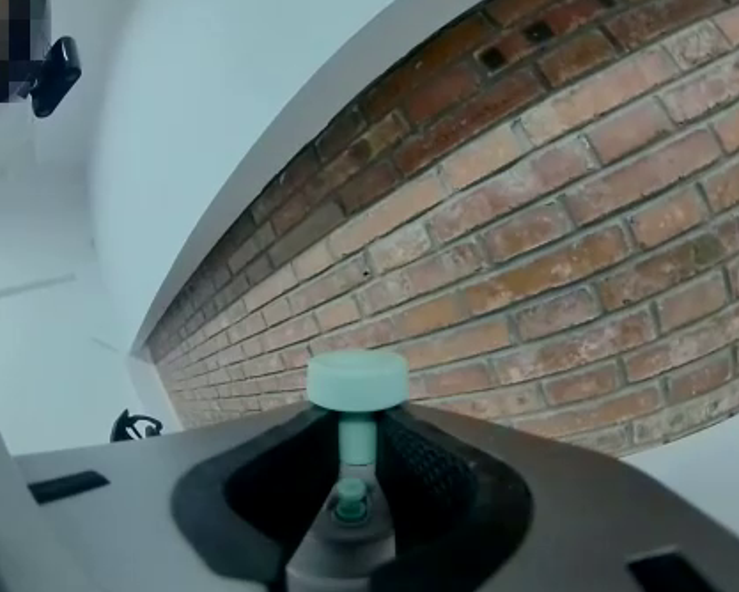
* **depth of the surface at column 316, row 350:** 58.4cm
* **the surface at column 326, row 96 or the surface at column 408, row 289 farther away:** the surface at column 408, row 289
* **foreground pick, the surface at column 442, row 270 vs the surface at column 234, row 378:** the surface at column 442, row 270
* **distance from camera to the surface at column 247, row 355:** 76.3cm
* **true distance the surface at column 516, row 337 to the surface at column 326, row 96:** 43.3cm
